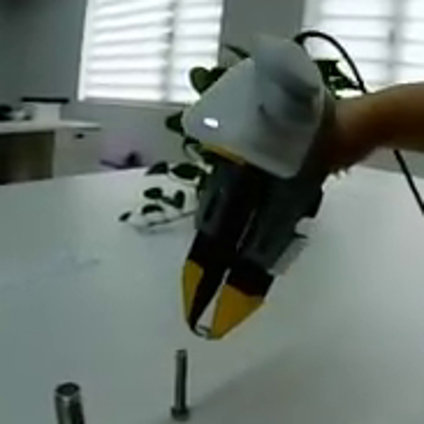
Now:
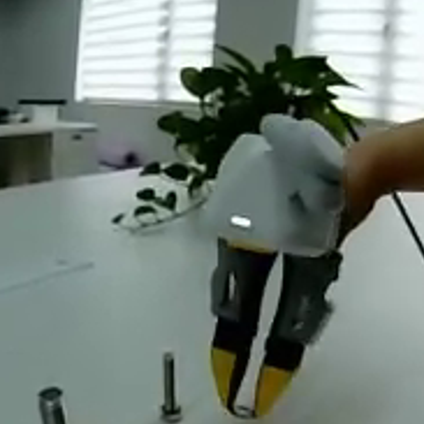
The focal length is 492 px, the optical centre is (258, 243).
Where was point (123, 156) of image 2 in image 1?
[125, 156]
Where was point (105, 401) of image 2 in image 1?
[117, 398]
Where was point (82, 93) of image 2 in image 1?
[85, 92]
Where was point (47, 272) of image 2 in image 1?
[53, 267]
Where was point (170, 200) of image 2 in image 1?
[178, 199]
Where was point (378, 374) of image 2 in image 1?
[390, 376]
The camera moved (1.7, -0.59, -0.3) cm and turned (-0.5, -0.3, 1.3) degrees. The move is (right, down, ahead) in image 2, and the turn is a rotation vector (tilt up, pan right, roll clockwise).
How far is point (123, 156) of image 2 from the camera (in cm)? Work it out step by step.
Match in image 1: (125, 156)
Lens distortion: too large to triangulate
Estimated depth ~ 364.7 cm
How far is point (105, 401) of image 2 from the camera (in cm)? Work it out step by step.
Match in image 1: (117, 398)
Lens distortion: too large to triangulate
Estimated depth ~ 40.0 cm
